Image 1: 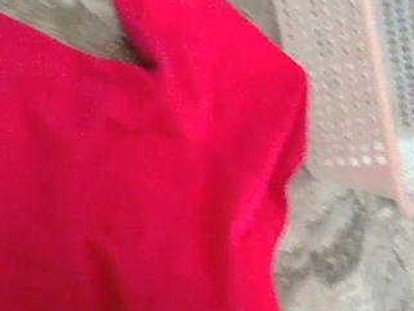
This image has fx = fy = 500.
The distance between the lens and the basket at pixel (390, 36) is 21.9 inches.
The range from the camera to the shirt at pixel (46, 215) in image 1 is 10.5 inches.
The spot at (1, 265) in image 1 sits 9.9 inches from the camera.
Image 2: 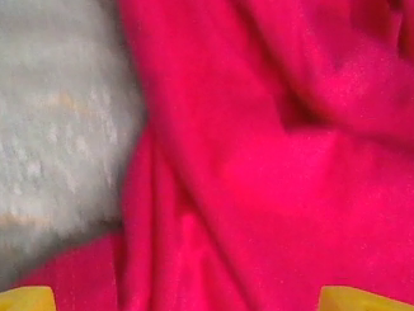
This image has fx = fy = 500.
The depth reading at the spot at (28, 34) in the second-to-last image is 10.9 inches.
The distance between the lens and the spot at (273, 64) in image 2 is 9.3 inches.
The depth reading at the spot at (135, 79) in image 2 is 8.7 inches.
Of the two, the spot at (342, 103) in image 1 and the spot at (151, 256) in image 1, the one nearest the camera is the spot at (151, 256) in image 1.
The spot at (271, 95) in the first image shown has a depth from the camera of 14.3 inches.
